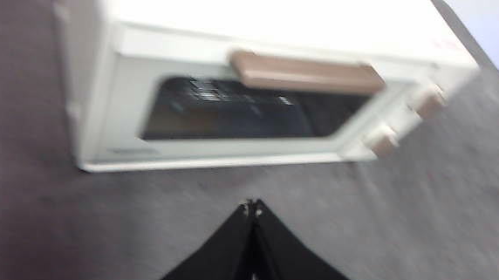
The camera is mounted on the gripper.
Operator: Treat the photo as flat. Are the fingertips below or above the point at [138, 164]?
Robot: In the photo, the fingertips are below the point at [138, 164].
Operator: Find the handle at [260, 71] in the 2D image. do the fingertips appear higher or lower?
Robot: In the 2D image, the fingertips appear lower than the handle at [260, 71].
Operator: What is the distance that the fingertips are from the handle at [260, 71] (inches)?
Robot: 6.2 in away.
